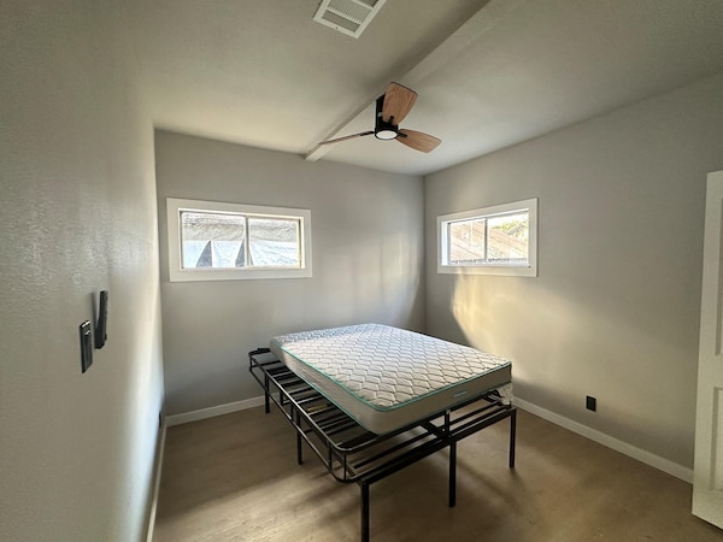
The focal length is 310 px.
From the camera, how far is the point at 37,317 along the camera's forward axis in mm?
480

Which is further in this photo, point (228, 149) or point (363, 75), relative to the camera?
point (228, 149)

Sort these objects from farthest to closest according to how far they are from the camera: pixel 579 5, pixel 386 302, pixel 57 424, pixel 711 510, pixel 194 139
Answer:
pixel 386 302
pixel 194 139
pixel 711 510
pixel 579 5
pixel 57 424

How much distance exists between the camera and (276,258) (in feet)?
10.7

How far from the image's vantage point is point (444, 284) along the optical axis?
152 inches

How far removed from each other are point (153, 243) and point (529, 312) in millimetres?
3208

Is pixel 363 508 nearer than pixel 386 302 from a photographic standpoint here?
Yes

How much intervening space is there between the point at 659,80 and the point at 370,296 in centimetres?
298

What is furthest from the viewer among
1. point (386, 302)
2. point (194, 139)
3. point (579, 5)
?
point (386, 302)

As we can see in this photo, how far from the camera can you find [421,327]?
416 cm

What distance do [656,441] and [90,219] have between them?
3313 mm

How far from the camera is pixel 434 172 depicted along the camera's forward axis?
154 inches

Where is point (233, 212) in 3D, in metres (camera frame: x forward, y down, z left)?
(2.98, -0.56, 1.22)

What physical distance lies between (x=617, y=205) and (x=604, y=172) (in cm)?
28

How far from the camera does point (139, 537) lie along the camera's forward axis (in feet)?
4.26

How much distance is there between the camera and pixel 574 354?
2524mm

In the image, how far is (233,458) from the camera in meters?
2.29

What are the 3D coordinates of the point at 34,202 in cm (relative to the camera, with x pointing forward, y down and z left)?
(48, -10, 50)

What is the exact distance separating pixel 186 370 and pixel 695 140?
4.19 meters

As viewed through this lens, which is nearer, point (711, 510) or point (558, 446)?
point (711, 510)

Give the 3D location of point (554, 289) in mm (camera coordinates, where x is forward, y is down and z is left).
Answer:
(2653, 166, -1714)

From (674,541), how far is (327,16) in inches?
123

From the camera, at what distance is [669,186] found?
2.00m
